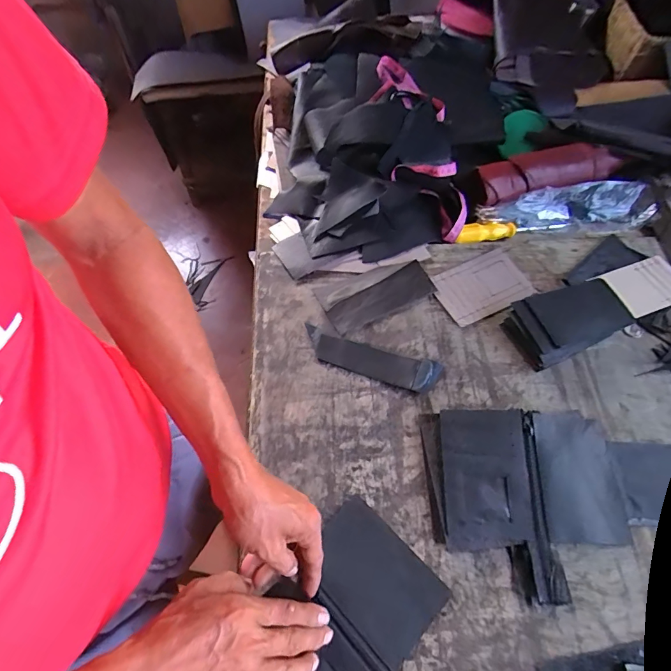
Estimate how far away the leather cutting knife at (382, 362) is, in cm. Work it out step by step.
Opposite edges: (307, 334), (441, 375)
Real span across the line of sight ≈ 17.6 cm
Span in the image = √((441 − 307)² + (375 − 334)²) = 140 px
Focal length ≈ 410 px
Depth = focal length × real span ÷ span in the image = 410 × 17.6 ÷ 140 = 51.5 cm
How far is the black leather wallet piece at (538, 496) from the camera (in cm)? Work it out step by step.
Opposite edges: (430, 509), (625, 509)
Real span across the line of sight ≈ 20.9 cm
Span in the image = 625 − 430 = 195 px
Depth = focal length × real span ÷ span in the image = 410 × 20.9 ÷ 195 = 43.9 cm
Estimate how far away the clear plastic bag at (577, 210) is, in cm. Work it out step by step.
Opposite edges: (477, 209), (657, 209)
Real span across the line of sight ≈ 28.0 cm
Span in the image = 657 − 477 = 180 px
Depth = focal length × real span ÷ span in the image = 410 × 28.0 ÷ 180 = 63.8 cm
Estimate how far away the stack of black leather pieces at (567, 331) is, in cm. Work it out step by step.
Opposite edges: (515, 345), (614, 293)
Real span across the line of sight ≈ 14.8 cm
Span in the image = √((614 − 515)² + (345 − 293)²) = 112 px
Depth = focal length × real span ÷ span in the image = 410 × 14.8 ÷ 112 = 54.2 cm
